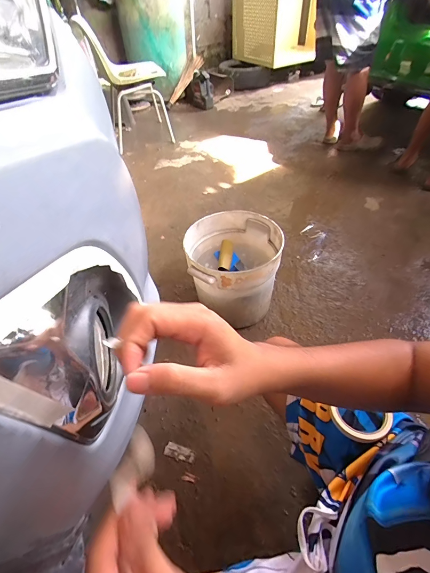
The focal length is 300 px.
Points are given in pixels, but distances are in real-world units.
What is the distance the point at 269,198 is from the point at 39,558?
1619 mm

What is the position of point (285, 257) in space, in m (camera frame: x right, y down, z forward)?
(0.308, -0.127, 1.310)

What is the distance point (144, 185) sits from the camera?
171.8 cm

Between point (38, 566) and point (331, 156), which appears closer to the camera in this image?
point (38, 566)

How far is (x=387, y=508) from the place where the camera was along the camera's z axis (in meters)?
0.37

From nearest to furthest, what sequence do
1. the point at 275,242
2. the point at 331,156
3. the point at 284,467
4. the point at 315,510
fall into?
the point at 315,510, the point at 284,467, the point at 275,242, the point at 331,156

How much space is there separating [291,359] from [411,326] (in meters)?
0.95

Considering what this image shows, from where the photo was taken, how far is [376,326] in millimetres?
1029

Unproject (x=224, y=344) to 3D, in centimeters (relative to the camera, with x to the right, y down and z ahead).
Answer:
(0.7, 4.4, 23.1)

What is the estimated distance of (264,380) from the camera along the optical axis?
25.4 centimetres

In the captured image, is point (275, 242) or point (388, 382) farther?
point (275, 242)

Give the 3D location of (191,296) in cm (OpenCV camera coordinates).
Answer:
(-9.6, 4.2, 121.1)

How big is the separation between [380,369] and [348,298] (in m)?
0.85

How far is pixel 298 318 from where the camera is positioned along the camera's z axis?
106.9 centimetres

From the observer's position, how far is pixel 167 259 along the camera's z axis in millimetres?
1300

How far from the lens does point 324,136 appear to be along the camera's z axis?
6.319 ft

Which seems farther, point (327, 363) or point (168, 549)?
point (168, 549)

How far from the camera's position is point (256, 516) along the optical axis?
0.71 metres

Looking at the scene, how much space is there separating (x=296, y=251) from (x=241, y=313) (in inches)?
19.37

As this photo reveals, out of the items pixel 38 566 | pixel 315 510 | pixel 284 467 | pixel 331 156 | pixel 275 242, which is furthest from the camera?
pixel 331 156

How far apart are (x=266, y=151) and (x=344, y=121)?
497 mm

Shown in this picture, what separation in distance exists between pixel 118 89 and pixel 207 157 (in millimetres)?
785

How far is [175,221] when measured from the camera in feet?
4.92
